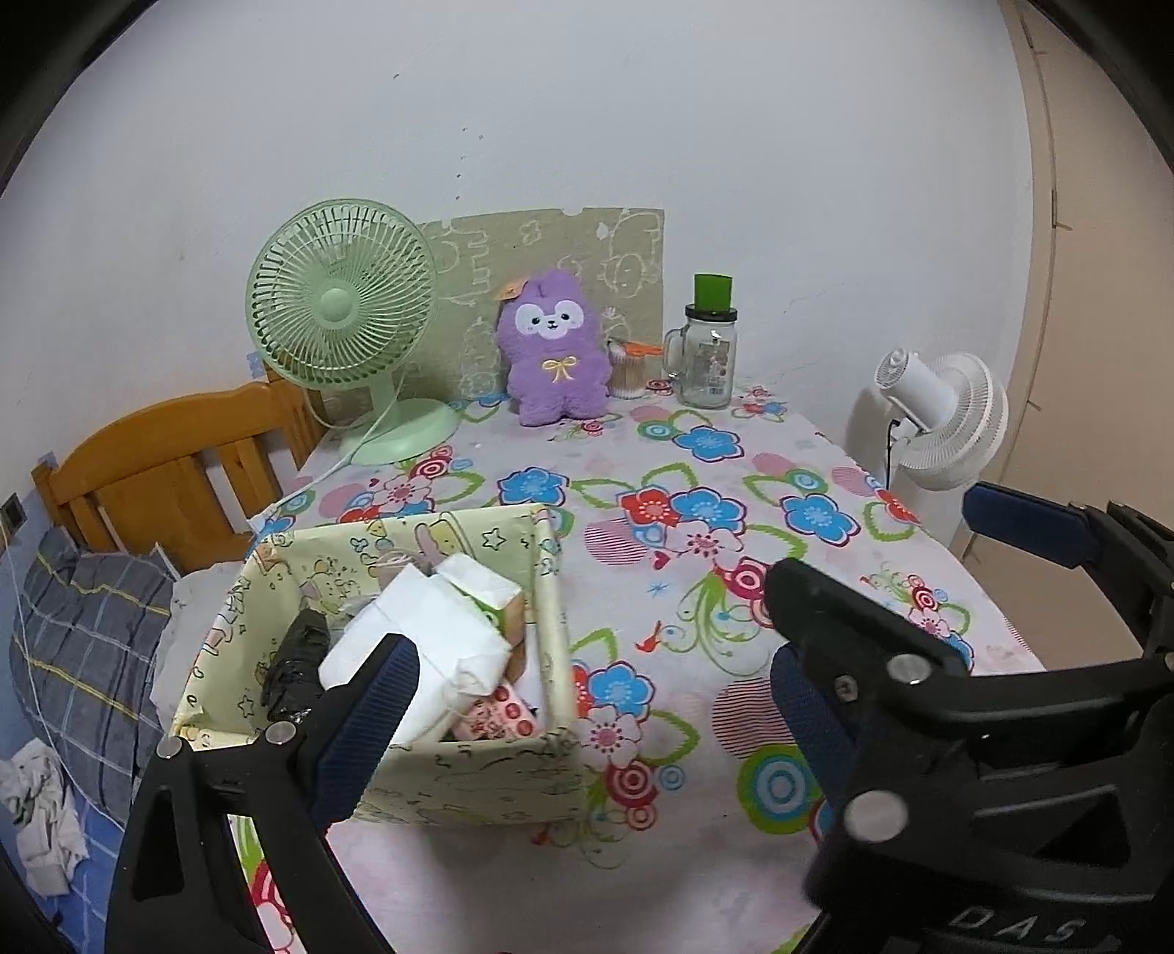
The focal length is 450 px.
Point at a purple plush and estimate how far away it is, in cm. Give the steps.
Position in the image: (548, 332)
Edge pixels: (507, 357), (600, 338)
Size in the image = √((600 - 507)² + (357 - 338)²) = 95 px
Real size ≈ 12.7 cm
Depth = focal length · real size / size in the image = 450 · 12.7 / 95 = 60.2 cm
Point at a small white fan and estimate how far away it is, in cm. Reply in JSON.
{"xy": [955, 402], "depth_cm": 61.4}
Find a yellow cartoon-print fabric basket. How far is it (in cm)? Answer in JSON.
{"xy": [523, 780], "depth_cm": 15.4}
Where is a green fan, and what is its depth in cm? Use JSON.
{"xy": [344, 282], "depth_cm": 35.7}
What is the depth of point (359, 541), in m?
0.253
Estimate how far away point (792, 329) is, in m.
0.710
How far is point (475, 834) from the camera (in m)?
0.190
